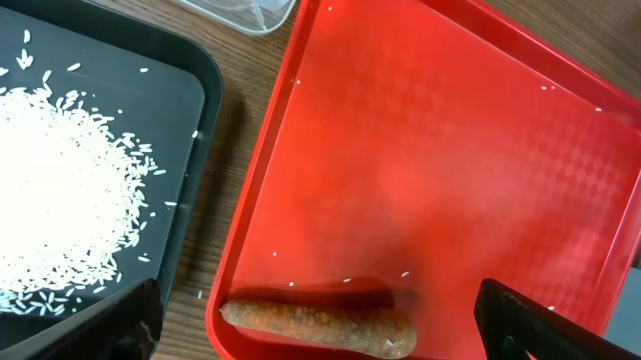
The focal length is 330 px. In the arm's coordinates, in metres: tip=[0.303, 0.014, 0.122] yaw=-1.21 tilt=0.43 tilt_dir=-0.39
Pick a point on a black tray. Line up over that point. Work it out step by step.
Black tray: pixel (167, 98)
Spot straight below the gripper: (260, 203)
Gap right in the image: about -0.055 m
Gap up in the image: about 0.068 m
Image right, in the arm's axes = (cos(yaw), sin(yaw)) = (cos(-1.21), sin(-1.21)) = (0.353, -0.936)
Image up, in the arm's axes = (-sin(yaw), cos(yaw)) = (0.936, 0.353)
Move = gap right * image right + gap up * image up = -0.055 * (0.353, -0.936) + 0.068 * (0.936, 0.353) = (0.044, 0.075) m
Target = tip + move = (0.303, 0.014) + (0.044, 0.075) = (0.347, 0.089) m
Length of the move = sqrt(0.044^2 + 0.075^2) = 0.087 m
Lined up to begin with (within 0.02 m)? 0.087 >= 0.02, so no
